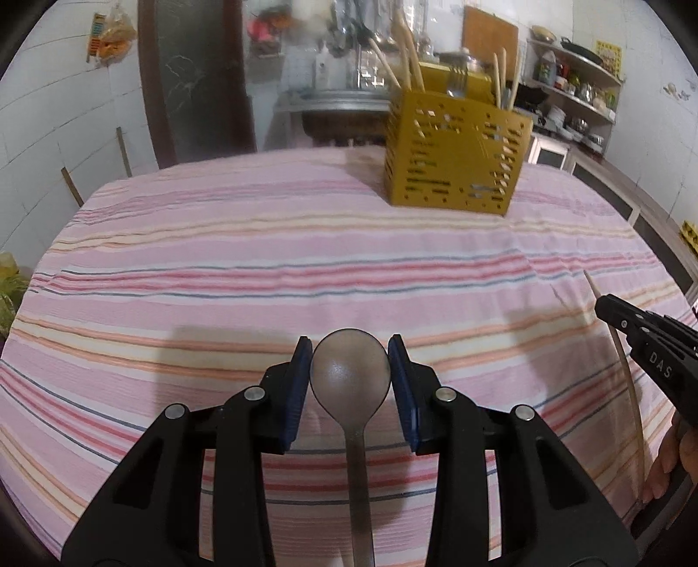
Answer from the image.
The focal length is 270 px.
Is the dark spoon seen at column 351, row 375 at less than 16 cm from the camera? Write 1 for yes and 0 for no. 1
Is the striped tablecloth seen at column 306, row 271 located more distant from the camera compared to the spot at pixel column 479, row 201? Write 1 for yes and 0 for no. 0
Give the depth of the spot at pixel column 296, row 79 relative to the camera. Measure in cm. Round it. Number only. 111
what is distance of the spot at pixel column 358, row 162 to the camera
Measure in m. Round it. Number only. 0.35
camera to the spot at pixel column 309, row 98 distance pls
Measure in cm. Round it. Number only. 90
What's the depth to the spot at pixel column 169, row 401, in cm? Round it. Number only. 12
